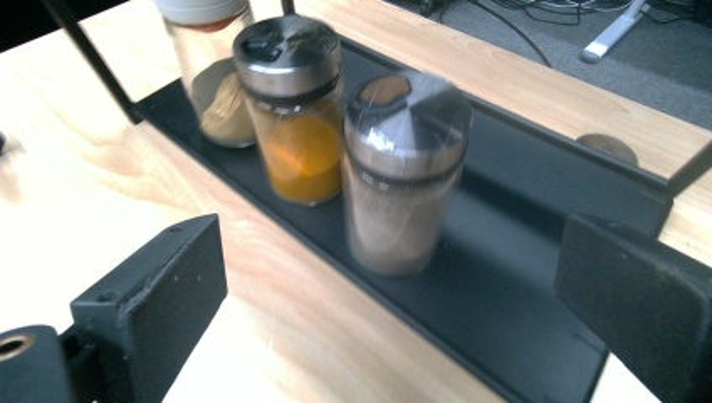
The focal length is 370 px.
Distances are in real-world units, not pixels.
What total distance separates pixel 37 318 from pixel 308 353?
0.551 feet

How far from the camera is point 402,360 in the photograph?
216 mm

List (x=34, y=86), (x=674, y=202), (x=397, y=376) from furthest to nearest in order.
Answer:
(x=34, y=86) → (x=674, y=202) → (x=397, y=376)

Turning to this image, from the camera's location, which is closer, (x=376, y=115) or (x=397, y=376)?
(x=376, y=115)

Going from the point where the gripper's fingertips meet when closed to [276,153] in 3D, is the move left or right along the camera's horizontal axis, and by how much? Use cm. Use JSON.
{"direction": "left", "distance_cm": 5.9}

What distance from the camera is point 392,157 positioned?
162 mm

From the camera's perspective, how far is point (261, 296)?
9.34 inches

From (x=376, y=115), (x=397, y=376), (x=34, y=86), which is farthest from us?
(x=34, y=86)

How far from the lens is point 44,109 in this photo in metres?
0.34

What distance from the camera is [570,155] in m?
0.29

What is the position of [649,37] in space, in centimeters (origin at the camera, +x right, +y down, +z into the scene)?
(148.2, -82.7, 183.0)

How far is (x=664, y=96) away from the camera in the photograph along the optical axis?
1.56m

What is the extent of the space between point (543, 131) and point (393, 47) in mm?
201

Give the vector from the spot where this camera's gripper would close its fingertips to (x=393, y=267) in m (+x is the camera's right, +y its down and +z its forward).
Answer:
(0.015, 0.035, 0.115)

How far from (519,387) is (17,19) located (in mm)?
728

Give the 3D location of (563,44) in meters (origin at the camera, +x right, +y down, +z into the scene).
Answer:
(1.048, -0.791, 1.826)

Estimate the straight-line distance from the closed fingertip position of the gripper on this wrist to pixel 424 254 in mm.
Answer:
117

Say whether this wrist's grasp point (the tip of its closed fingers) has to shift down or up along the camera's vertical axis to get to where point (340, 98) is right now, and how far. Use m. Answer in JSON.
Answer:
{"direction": "up", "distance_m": 0.067}

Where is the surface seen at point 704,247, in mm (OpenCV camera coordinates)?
(249, 33, 260)

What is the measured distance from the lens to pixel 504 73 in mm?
386

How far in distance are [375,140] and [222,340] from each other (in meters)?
0.15

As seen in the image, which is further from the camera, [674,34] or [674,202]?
[674,34]

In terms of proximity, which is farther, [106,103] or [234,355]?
[106,103]

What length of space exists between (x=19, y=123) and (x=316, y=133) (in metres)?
0.30

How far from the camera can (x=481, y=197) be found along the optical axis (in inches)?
10.60

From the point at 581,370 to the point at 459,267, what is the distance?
85 mm

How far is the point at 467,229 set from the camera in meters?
0.25
